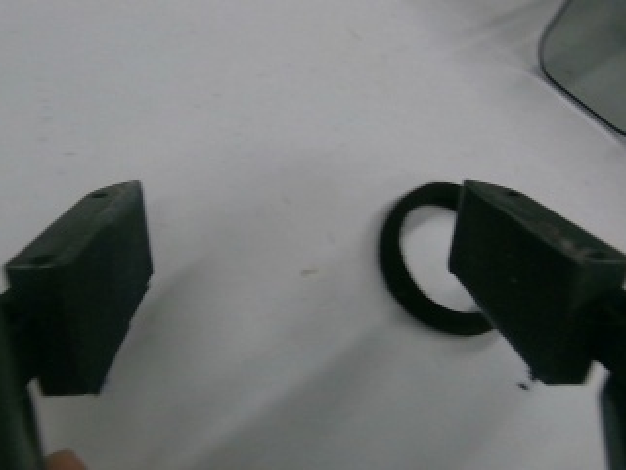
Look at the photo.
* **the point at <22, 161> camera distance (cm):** 11
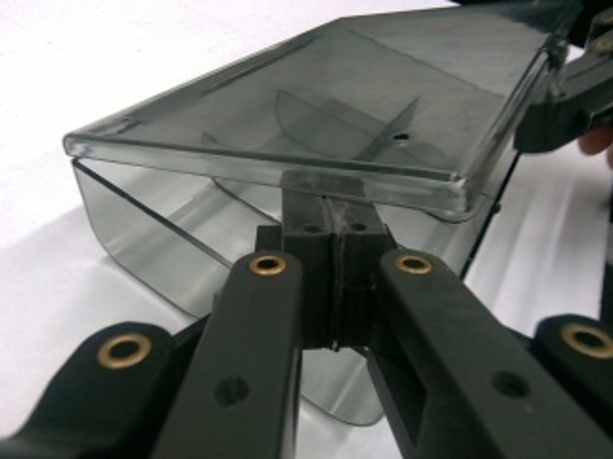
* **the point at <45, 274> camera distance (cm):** 15
